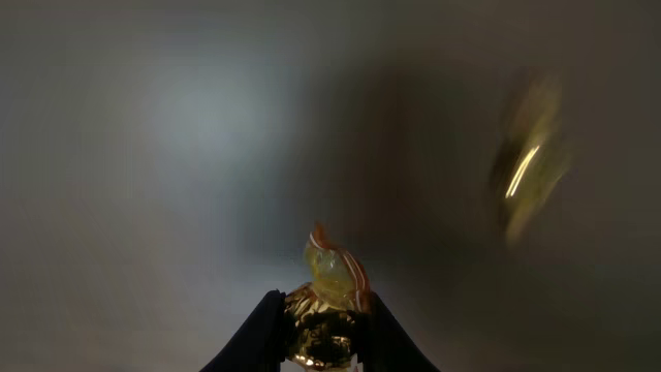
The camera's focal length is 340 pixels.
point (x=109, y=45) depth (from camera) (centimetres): 13
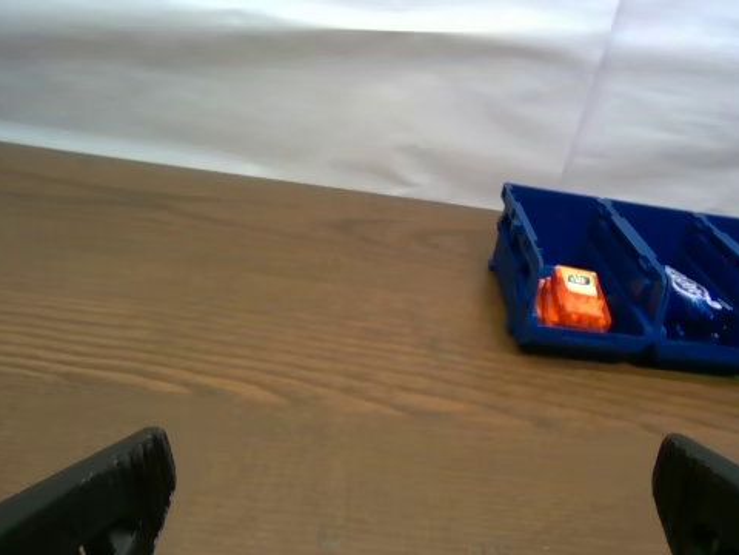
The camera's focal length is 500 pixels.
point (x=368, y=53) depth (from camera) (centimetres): 53
